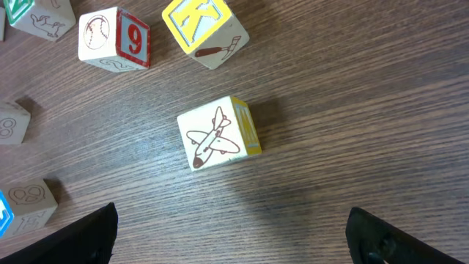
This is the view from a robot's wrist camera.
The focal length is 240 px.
Question: Should the TCP slide left or right to align with the white cube at (x=15, y=116)?
Answer: For the white cube at (x=15, y=116), it's left.

Question: Estimate the distance from the fingertips to the numeral cube at (x=217, y=128).
Answer: I estimate 1.6 inches.

Question: Can you tell how far the white cube at (x=15, y=116) is from the camera?
Answer: Roughly 7.8 inches from the viewpoint.

